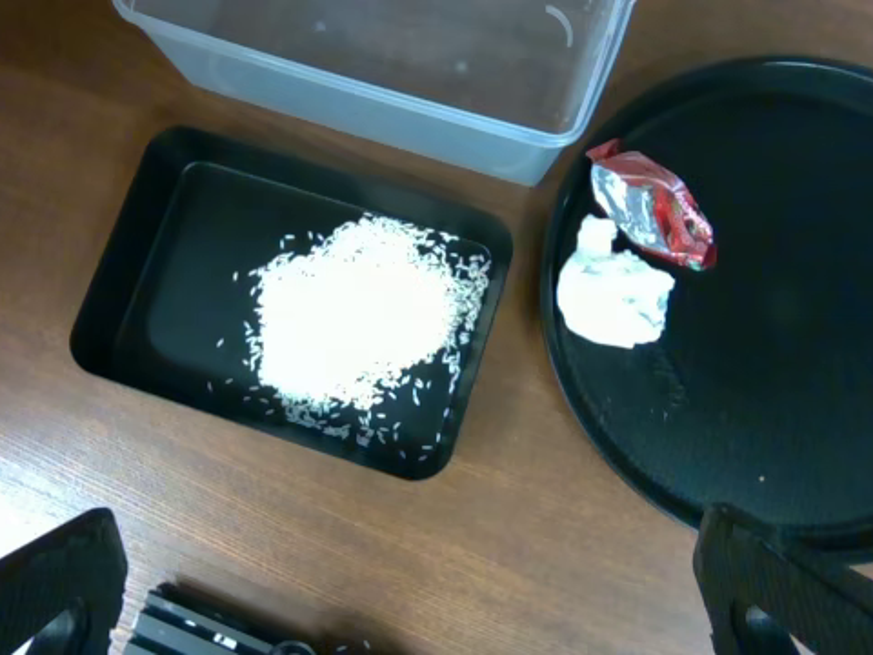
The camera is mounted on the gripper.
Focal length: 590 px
From the camera's perspective, should a hand pushing the red wrapper sideways toward the gripper start on its left or right side? Right
Hit the red wrapper from its left side, as seen in the image: would it move toward the picture's middle? No
